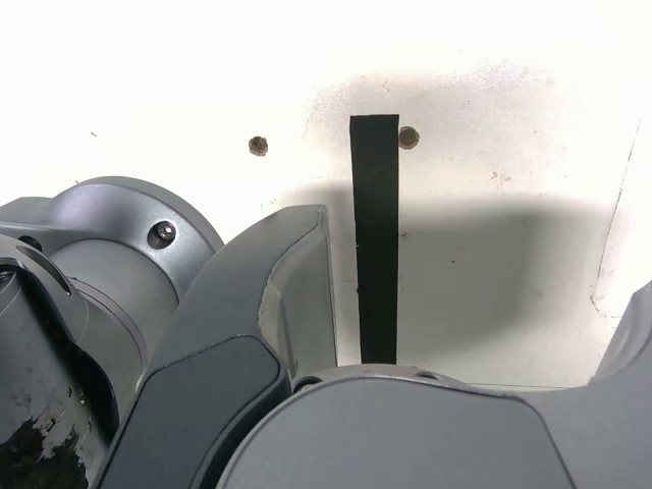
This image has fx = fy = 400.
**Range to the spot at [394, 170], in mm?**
Roughly 172 mm

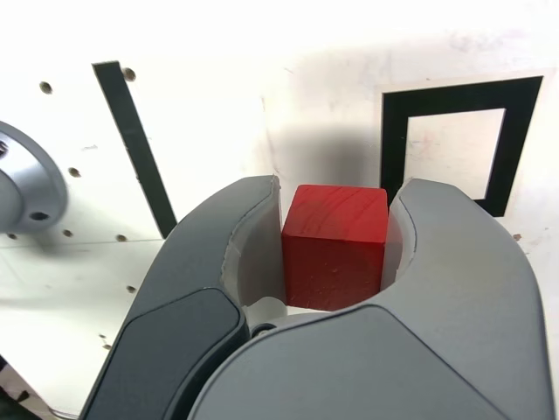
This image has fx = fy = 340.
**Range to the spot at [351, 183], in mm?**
Roughly 262 mm

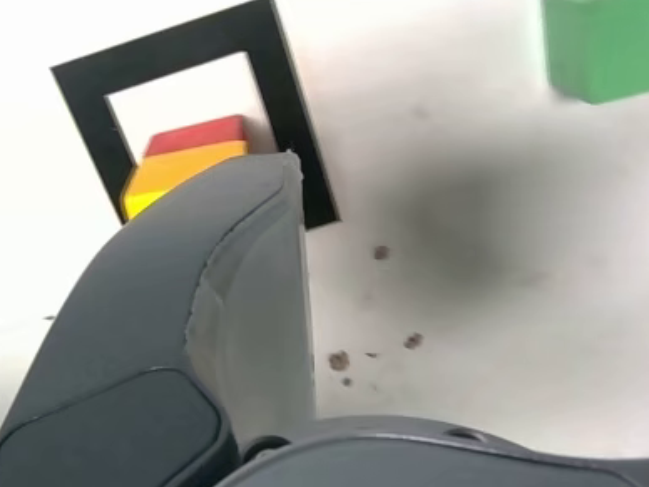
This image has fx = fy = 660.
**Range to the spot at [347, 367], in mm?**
Roughly 346 mm

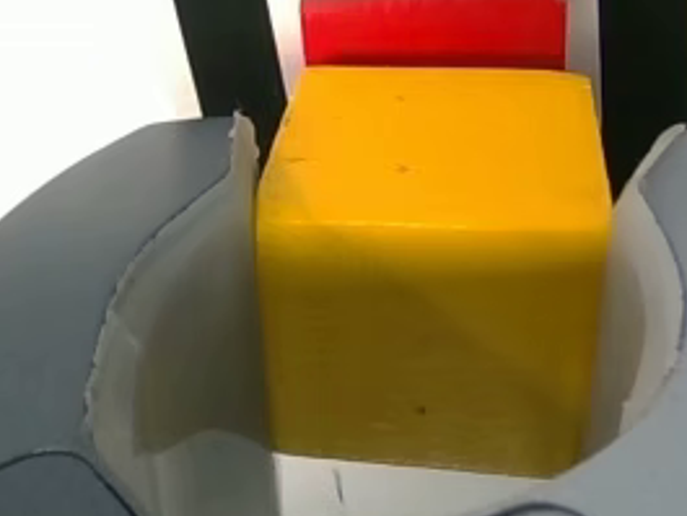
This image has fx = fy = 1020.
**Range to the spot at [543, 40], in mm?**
Roughly 154 mm

